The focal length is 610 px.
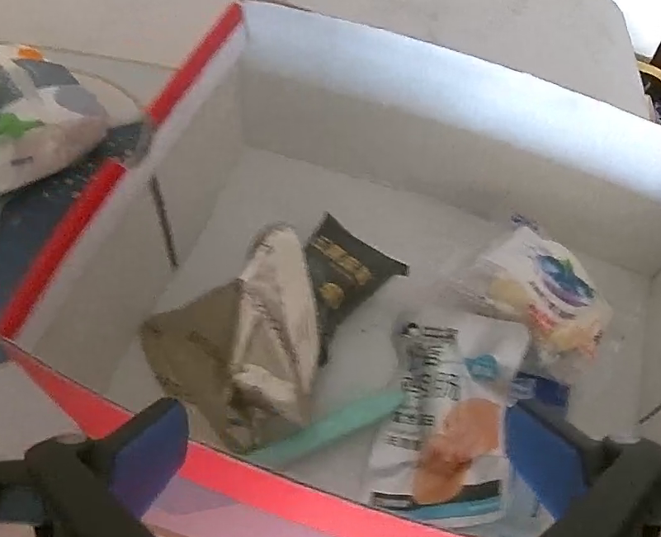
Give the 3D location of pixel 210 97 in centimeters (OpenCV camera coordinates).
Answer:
(-6.0, -8.5, 29.4)

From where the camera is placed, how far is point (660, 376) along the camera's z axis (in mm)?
285

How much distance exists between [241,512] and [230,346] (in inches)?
3.17

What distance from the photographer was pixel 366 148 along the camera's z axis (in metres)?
0.349

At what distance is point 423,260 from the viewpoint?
1.126 feet

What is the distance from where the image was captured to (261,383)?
251mm

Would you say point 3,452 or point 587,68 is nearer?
point 3,452

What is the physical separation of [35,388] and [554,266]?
0.274 meters

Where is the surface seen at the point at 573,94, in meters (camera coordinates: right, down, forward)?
(0.117, -0.084, 0.271)

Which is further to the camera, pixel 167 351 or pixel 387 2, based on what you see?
pixel 387 2

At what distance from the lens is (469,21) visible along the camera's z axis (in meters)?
0.476

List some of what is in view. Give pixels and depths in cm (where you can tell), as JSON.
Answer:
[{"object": "tissue pack", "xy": [22, 115], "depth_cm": 32.9}, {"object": "red box", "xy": [332, 506]}]

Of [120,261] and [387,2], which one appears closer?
[120,261]

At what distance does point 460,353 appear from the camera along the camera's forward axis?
0.944ft

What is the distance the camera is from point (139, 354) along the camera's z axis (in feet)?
0.989

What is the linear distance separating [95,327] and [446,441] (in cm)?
16.6

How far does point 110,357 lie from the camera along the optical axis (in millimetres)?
285
